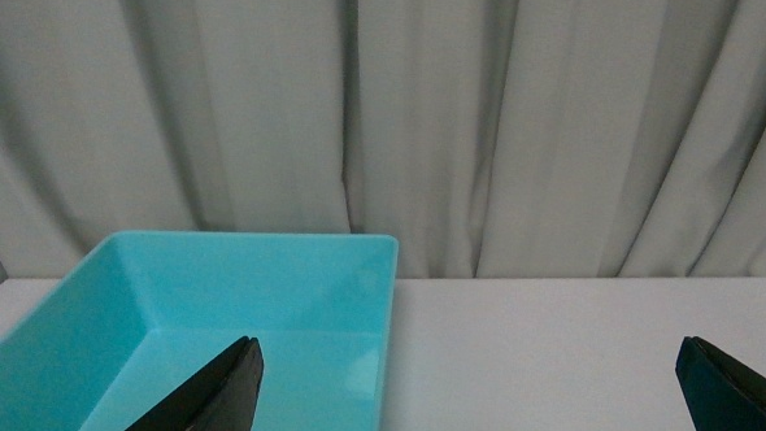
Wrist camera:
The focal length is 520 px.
(1) Project the fingertip-to-turquoise plastic bin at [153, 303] vector onto the approach axis: how long is it?
Solution: Looks like 290 millimetres.
(2) which way to nudge the arm for the turquoise plastic bin, left or right
Solution: Going by the photo, left.
